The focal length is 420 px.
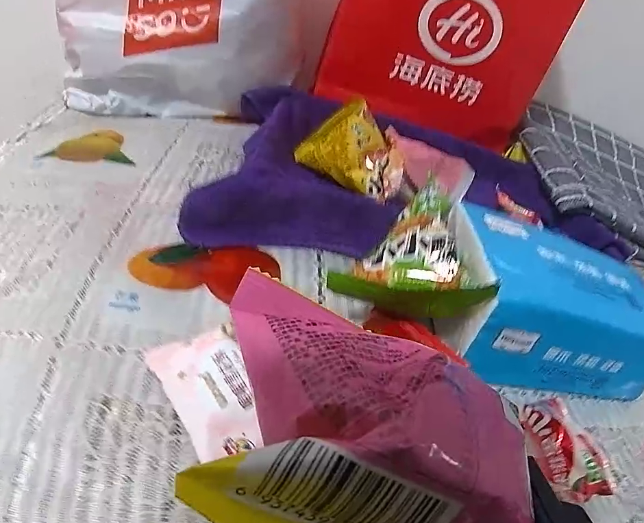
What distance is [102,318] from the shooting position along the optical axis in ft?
0.585

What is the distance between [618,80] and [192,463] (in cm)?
69.5

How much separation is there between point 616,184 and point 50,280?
2.078ft

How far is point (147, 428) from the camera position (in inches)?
5.61

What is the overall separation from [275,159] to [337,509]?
246mm

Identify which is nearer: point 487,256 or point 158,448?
point 158,448

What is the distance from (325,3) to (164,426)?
19.03 inches

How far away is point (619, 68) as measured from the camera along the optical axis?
0.473 metres

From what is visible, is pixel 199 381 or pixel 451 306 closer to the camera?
pixel 199 381

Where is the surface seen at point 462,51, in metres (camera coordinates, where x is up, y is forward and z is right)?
(0.222, 0.377, 0.127)

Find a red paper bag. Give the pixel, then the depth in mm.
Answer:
(451, 31), 364 mm

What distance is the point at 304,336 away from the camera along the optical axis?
84 millimetres

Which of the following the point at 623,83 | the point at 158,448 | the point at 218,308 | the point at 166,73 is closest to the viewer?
the point at 158,448

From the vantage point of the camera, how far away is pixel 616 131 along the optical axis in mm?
541

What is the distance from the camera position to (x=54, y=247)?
0.680ft

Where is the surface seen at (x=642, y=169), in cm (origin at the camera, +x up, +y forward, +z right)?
(18.0, 52.5, 49.3)

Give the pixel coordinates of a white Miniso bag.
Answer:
(170, 9)

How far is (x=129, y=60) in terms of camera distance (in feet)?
1.089

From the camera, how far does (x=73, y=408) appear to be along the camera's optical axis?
0.140 meters
